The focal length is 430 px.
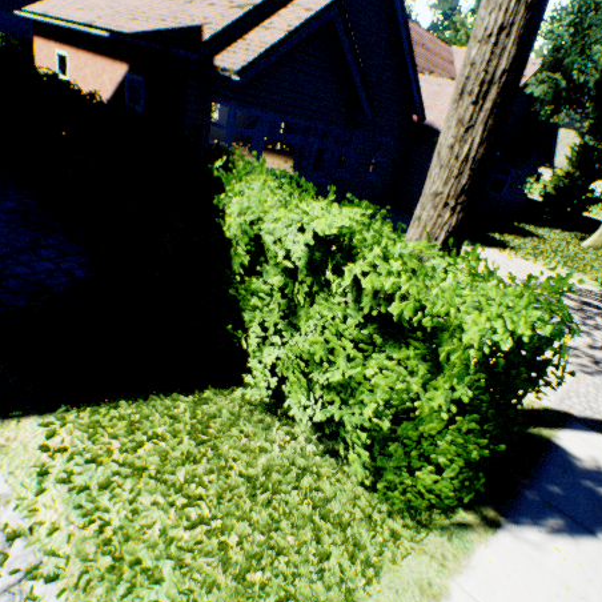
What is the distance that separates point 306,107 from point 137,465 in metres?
10.8

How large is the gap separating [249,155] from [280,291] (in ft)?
64.8

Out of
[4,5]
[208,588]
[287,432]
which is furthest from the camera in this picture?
[4,5]

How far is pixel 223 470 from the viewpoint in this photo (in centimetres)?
371

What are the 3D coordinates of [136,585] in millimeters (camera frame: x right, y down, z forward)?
(-1086, 1893, 2754)

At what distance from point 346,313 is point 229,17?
9.75 metres

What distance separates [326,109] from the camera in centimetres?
1252

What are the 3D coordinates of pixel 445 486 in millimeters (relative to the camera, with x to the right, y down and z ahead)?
(1199, 1540, 3374)

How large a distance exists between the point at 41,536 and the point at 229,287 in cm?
272

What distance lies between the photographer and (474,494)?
13.3ft

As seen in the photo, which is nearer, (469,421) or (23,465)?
(469,421)

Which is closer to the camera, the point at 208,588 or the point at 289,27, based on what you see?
the point at 208,588

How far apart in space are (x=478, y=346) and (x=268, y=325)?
226cm

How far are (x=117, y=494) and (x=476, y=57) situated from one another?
459cm

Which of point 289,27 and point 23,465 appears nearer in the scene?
point 23,465

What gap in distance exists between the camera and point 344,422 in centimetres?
410

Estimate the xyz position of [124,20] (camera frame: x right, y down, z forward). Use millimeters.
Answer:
(-4782, -7608, 12423)

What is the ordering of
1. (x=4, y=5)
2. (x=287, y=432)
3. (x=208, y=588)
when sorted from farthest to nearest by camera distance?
(x=4, y=5), (x=287, y=432), (x=208, y=588)

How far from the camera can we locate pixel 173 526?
317 cm

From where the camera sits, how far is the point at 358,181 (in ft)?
55.3

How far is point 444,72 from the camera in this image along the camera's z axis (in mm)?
22587

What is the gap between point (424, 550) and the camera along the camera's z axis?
11.0ft

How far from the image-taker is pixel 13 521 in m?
3.00
